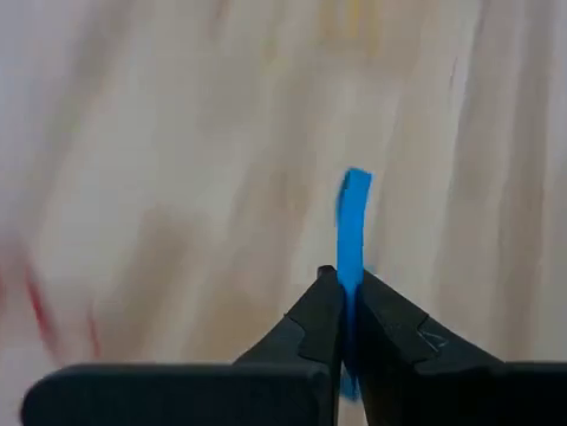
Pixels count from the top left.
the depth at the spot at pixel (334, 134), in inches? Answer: 9.8 in.
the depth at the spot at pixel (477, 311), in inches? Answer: 9.4 in.
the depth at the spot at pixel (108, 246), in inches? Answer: 8.3 in.
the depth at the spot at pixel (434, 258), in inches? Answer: 9.5 in.
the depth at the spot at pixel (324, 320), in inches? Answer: 2.9 in.
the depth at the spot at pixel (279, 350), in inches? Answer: 2.4 in.
